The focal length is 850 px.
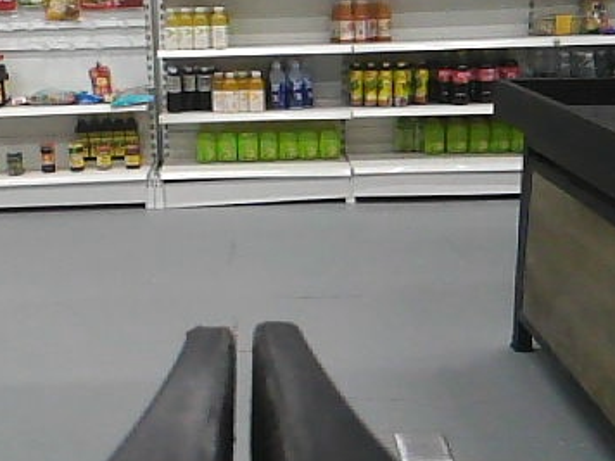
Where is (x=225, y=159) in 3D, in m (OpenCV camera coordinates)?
(-0.389, -0.334, 4.005)

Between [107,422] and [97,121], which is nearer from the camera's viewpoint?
[107,422]

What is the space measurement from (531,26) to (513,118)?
2.162 m

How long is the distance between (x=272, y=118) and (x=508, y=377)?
6.329 feet

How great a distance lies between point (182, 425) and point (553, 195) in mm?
2088

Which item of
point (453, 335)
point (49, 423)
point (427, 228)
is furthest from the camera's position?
point (427, 228)

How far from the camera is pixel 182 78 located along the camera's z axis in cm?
386.0

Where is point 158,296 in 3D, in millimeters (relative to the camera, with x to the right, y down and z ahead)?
(-497, 219, 2825)

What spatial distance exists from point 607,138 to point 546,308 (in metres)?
0.694

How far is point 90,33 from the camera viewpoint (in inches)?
156.02

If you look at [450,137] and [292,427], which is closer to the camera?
[292,427]

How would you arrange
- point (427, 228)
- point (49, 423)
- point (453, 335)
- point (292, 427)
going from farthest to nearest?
1. point (427, 228)
2. point (453, 335)
3. point (49, 423)
4. point (292, 427)

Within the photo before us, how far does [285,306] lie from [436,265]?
65.3cm

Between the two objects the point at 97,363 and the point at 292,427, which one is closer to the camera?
the point at 292,427

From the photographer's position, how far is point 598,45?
4.002m

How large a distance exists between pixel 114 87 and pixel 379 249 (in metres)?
1.627

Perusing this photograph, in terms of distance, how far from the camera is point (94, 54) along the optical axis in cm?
399.9

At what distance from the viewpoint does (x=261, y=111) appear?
12.626ft

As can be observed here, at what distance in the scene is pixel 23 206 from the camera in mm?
3830

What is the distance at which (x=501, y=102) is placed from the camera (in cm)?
220.7

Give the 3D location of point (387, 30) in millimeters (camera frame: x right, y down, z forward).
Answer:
(368, -925, 3936)

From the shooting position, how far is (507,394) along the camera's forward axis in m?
2.191

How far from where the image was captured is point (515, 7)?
13.393 feet
